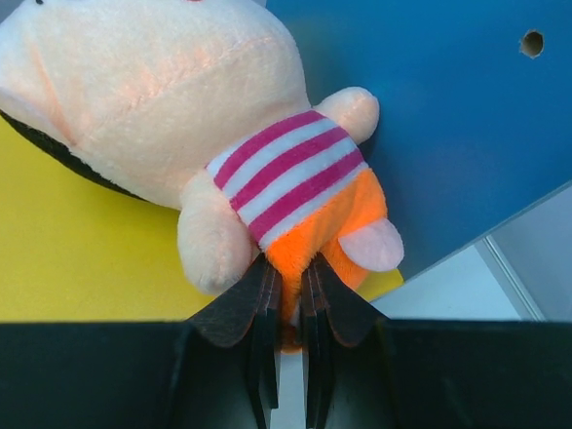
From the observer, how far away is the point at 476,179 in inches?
5.49

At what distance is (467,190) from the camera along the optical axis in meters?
0.145

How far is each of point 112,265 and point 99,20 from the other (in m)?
0.111

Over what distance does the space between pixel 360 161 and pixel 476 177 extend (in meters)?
0.043

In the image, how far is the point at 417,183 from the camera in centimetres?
17.1

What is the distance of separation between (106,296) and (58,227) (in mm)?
44

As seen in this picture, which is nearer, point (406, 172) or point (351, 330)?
point (351, 330)

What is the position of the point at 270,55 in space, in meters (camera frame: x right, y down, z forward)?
(-0.005, -0.054, 0.129)

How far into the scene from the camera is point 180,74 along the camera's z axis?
0.121 meters

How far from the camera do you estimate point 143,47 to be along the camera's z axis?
12.0 centimetres

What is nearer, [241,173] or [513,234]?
[241,173]

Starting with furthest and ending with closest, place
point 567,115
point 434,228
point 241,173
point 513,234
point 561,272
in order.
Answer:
point 513,234
point 561,272
point 434,228
point 241,173
point 567,115

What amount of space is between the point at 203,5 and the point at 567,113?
11.4 cm

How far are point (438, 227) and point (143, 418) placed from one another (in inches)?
6.24

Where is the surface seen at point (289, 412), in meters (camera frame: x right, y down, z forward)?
(0.004, 0.214, 0.417)

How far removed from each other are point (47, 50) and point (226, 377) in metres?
0.123

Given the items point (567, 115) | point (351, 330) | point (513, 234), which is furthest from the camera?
point (513, 234)

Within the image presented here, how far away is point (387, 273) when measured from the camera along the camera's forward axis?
20.3 cm

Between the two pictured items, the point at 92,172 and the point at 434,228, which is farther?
the point at 434,228

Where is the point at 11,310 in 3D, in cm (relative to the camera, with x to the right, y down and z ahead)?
(-12.2, 4.3, 17.1)

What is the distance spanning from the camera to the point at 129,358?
0.032m

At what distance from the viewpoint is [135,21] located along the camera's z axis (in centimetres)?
11.9

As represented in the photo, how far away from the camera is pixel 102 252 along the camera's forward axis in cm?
18.7
